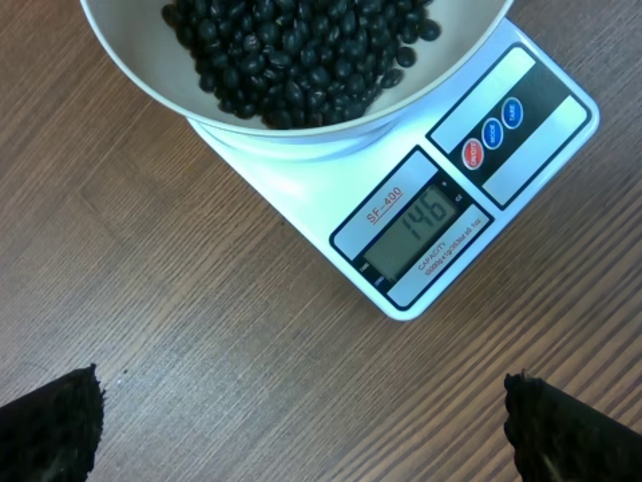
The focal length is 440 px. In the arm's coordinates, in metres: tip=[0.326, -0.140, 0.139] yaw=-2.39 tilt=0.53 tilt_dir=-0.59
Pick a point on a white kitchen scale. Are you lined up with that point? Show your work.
White kitchen scale: pixel (403, 205)
Where the gripper would land: (348, 318)
Gap right in the image ≈ 0.029 m
Gap up in the image ≈ 0.060 m
Image right, in the arm's axes = (cos(yaw), sin(yaw)) = (cos(-2.39), sin(-2.39)) = (-0.731, -0.683)
Image up, in the arm's axes = (-sin(yaw), cos(yaw)) = (0.683, -0.731)
Move = gap right × image right + gap up × image up = 0.029 × (-0.731, -0.683) + 0.060 × (0.683, -0.731) = (0.020, -0.064) m
New position = tip + move = (0.326, -0.140) + (0.020, -0.064) = (0.346, -0.204) m
Length of the move = √(0.020² + (-0.064)²) = 0.067 m
Lined up (within 0.02 m)? 0.067 ≥ 0.02, so no
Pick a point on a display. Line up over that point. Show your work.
Display: pixel (415, 228)
Where the gripper would land: (348, 318)
Gap right in the image ≈ 0.035 m
Gap up in the image ≈ 0.049 m
Image right, in the arm's axes = (cos(yaw), sin(yaw)) = (cos(-2.39), sin(-2.39)) = (-0.731, -0.683)
Image up, in the arm's axes = (-sin(yaw), cos(yaw)) = (0.683, -0.731)
Move = gap right × image right + gap up × image up = 0.035 × (-0.731, -0.683) + 0.049 × (0.683, -0.731) = (0.008, -0.060) m
New position = tip + move = (0.326, -0.140) + (0.008, -0.060) = (0.334, -0.200) m
Length of the move = √(0.008² + (-0.060)²) = 0.061 m
Lined up before the move (within 0.02 m)? 0.061 ≥ 0.02, so no
